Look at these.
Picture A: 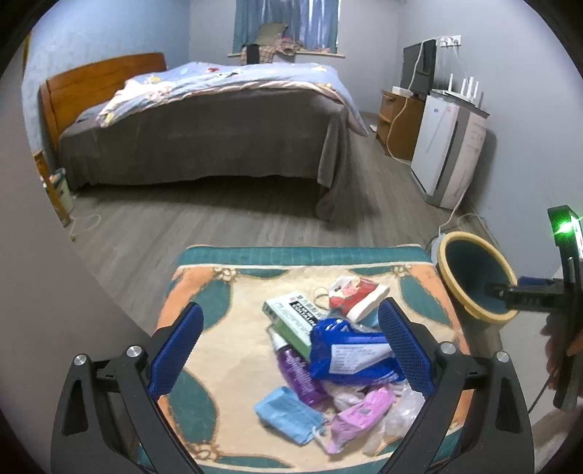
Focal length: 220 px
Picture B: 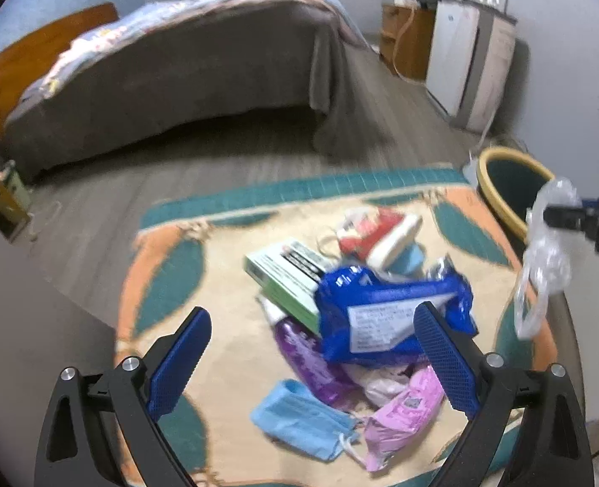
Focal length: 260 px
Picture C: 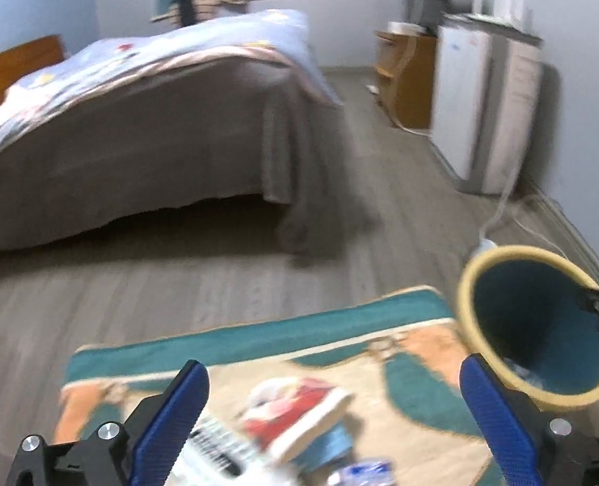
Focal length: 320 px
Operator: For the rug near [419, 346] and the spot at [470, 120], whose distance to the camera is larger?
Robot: the spot at [470, 120]
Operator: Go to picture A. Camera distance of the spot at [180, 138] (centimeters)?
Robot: about 80.3 cm
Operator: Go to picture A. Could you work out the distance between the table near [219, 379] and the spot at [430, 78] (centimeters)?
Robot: about 177.2 cm
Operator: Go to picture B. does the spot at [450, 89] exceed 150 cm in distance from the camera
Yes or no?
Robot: no
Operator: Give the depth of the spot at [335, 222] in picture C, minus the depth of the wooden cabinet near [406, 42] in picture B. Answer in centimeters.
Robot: -16.4 cm
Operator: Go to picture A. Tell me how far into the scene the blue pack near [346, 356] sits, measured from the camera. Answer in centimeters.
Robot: about 21.9 cm
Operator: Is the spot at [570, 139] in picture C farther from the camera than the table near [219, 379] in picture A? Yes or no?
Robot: yes
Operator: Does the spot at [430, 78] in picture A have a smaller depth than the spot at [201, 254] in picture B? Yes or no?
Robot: no
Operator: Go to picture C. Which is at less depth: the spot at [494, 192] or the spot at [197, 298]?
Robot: the spot at [197, 298]
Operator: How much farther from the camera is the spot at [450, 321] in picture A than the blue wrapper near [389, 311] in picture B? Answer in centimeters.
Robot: 13.0 cm
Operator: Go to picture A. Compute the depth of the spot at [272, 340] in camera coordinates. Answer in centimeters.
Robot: about 29.1 cm
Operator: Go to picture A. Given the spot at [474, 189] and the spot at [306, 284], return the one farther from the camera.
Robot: the spot at [474, 189]
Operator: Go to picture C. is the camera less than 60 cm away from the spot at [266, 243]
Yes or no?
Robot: no
